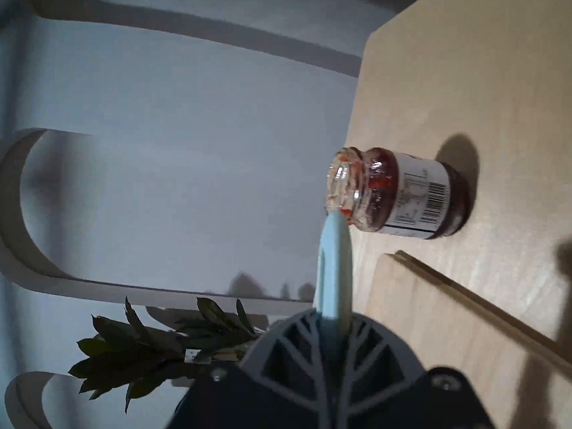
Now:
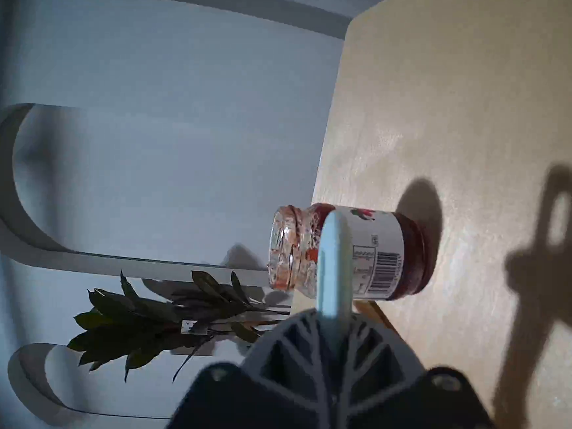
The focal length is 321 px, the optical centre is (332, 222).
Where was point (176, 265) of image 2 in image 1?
[180, 294]
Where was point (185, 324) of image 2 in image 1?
[189, 353]
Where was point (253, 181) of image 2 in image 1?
[259, 209]
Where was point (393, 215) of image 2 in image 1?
[436, 161]
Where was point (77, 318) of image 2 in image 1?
[80, 344]
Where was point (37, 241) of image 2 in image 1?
[40, 267]
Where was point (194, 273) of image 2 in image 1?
[200, 300]
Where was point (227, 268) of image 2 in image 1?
[232, 297]
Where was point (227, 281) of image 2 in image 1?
[232, 310]
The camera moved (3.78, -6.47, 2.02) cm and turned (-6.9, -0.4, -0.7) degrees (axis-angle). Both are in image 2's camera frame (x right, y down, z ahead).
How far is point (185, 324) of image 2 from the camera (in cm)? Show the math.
In image 1: (189, 353)
Lens distortion: too large to triangulate
Depth ≈ 154.4 cm
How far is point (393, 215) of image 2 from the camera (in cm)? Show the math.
In image 1: (436, 161)
Lens distortion: small
Without the rotation = (436, 161) rotated by (6.9, 0.4, 0.7) degrees = (443, 121)
Disparity in y = 121 − 215 = -94 px
Pixels from centre = 121 − 222 = -101 px
Depth = (focal length × move down − pixels from centre × move ahead) / disparity = (321 × (-6.47) − (-101) × 2.02) / (-94) = (-2076.87 − (-204.02)) / (-94) = -1872.85 / (-94) = 19.9 cm
